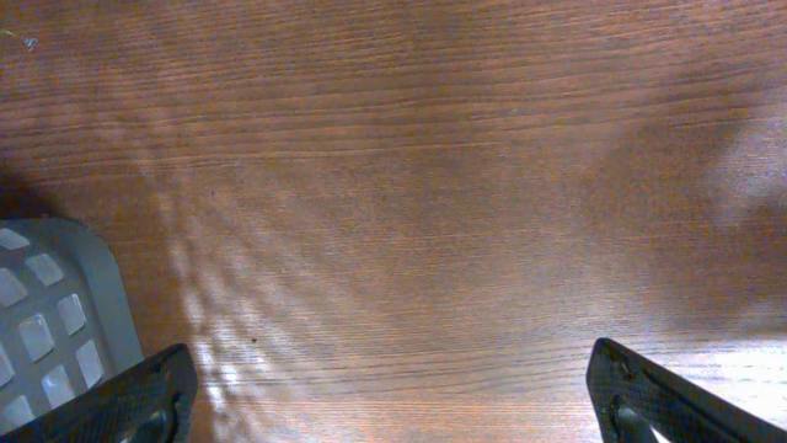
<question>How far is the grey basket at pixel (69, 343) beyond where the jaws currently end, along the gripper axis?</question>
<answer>97 millimeters</answer>
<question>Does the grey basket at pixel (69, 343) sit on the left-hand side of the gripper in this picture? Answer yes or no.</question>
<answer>yes</answer>
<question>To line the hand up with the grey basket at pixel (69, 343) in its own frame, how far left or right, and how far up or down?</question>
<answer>left by 182 millimeters / down by 86 millimeters</answer>
